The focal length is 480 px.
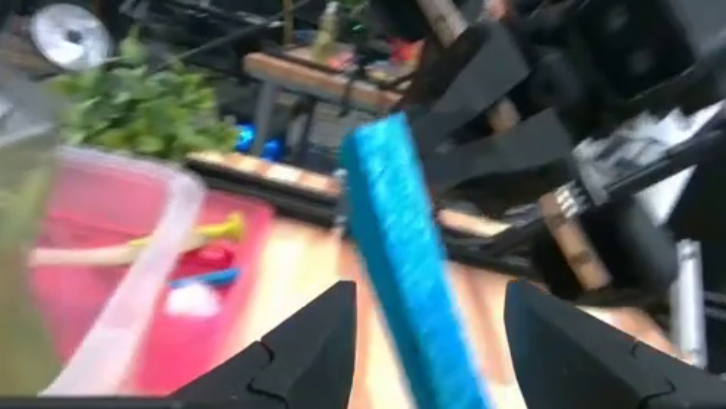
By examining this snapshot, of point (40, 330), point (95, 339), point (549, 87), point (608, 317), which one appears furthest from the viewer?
point (608, 317)

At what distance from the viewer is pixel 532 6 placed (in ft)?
0.656

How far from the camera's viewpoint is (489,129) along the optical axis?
0.199 metres

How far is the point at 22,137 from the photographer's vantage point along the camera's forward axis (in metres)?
0.129

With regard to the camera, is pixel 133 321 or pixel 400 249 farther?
pixel 133 321

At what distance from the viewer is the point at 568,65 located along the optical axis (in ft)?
0.611

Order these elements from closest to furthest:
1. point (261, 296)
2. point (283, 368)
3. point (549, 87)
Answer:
point (283, 368)
point (549, 87)
point (261, 296)

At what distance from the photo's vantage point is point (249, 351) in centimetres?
7.2

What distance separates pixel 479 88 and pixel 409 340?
122 millimetres

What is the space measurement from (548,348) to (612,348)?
0.013 meters

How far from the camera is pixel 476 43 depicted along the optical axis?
185mm

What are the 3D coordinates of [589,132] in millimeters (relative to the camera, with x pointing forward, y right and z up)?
(191, 93, 30)

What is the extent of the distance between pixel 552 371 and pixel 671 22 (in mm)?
132

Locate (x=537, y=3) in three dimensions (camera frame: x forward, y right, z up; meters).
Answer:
(0.199, 0.074, 0.085)

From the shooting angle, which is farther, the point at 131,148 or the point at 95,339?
the point at 131,148

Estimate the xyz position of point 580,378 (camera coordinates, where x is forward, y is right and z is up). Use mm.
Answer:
(69, 33, -27)

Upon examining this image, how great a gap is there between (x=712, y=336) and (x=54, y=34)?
12.615 feet

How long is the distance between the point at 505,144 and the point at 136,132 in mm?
359

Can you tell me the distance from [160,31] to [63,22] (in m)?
0.582

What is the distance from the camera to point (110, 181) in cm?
25.6

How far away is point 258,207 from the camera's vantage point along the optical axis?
0.443m

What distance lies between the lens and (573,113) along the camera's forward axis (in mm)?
189

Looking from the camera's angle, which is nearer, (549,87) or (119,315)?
(119,315)
